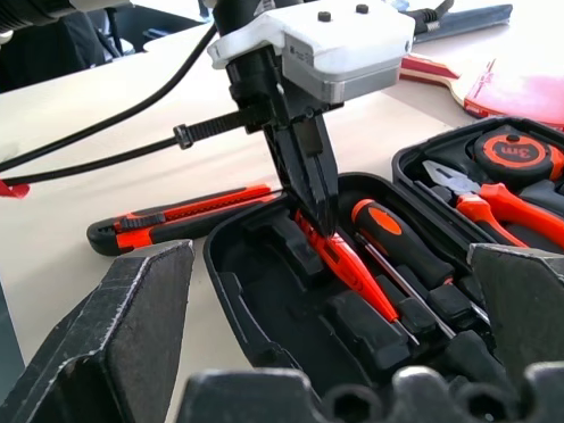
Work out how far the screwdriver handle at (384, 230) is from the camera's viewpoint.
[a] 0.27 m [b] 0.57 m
[a]
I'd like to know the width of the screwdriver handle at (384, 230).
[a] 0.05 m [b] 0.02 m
[b]
